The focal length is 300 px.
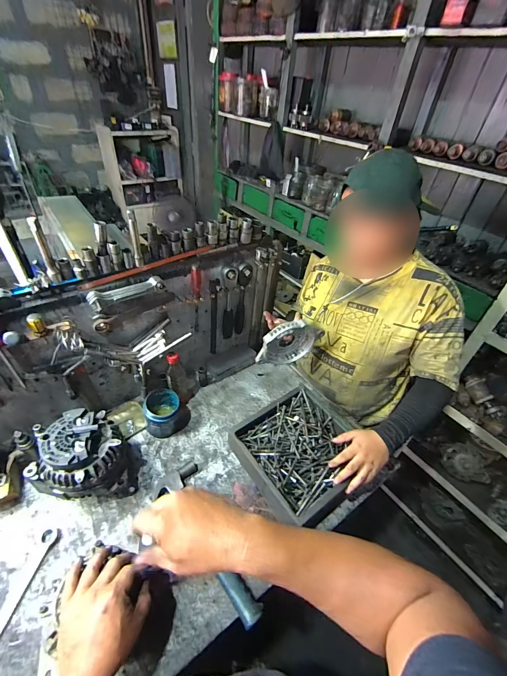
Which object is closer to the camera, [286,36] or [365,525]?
[286,36]

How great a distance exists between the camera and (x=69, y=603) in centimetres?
43.4

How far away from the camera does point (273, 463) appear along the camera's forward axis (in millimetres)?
698

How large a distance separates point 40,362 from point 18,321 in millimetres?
112

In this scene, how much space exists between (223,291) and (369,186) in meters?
0.43

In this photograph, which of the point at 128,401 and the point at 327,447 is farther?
the point at 128,401

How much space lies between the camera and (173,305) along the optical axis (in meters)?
0.80

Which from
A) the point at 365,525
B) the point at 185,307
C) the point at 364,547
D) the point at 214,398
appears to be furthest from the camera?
the point at 365,525

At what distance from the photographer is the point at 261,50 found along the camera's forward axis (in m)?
1.71

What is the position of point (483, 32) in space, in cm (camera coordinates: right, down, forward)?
(65.4, -87.1, 86.2)

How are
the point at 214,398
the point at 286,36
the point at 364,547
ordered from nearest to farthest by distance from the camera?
the point at 364,547
the point at 214,398
the point at 286,36

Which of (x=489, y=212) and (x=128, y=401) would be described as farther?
(x=489, y=212)

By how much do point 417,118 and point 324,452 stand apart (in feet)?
4.62

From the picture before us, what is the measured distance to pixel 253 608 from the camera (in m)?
0.55

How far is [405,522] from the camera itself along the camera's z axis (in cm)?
148.9

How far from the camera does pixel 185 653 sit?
52.0cm

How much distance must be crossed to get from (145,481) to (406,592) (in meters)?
0.59

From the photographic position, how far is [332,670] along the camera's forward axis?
1008mm

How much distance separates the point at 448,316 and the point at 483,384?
0.55m

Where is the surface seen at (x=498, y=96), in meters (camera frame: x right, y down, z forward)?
(0.868, -0.855, 1.073)

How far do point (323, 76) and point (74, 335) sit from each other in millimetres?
1772

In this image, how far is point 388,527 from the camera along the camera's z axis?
154.7 cm

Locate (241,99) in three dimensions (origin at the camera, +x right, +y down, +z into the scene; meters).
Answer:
(-0.069, -1.372, 1.739)
